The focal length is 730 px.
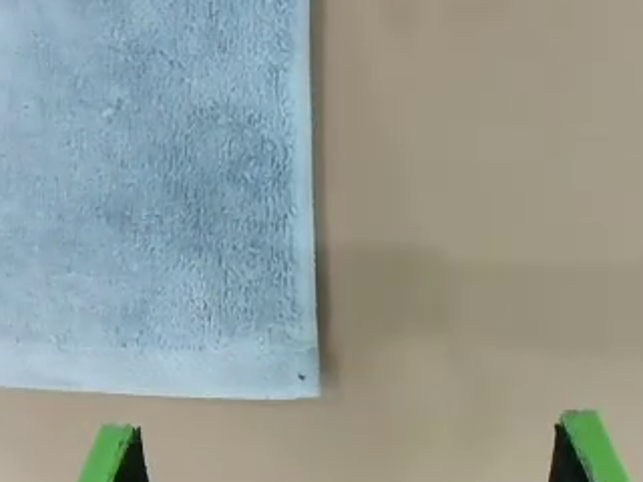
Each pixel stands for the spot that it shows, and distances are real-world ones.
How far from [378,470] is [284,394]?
1.72 inches

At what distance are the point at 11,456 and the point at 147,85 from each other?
0.15 meters

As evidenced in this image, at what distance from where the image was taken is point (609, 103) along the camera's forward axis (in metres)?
0.21

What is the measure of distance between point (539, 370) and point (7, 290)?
0.18m

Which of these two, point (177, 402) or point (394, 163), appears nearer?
point (394, 163)

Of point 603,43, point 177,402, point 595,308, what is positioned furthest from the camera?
point 177,402

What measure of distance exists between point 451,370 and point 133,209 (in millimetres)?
115

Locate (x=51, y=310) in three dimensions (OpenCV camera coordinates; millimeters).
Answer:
(-94, 24, 240)

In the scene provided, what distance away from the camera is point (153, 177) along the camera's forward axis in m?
0.23

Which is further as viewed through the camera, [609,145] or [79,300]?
[79,300]

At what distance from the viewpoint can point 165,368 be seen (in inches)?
9.53

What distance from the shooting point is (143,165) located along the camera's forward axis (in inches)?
8.84

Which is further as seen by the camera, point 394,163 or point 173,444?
point 173,444

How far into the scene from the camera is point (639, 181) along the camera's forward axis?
213mm

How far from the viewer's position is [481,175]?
21.7 centimetres

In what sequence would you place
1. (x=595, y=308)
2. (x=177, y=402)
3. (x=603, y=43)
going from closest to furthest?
(x=603, y=43)
(x=595, y=308)
(x=177, y=402)

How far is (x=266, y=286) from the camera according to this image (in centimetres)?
23.1

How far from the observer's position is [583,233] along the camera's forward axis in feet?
0.72

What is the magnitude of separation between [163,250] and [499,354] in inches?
4.48

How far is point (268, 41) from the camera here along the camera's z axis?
212 millimetres

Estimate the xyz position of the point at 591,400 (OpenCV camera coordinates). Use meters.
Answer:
(0.092, 0.055, 0.233)

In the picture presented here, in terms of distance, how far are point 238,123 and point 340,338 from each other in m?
0.08

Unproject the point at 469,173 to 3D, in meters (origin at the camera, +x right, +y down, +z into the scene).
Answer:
(0.045, -0.020, 0.217)
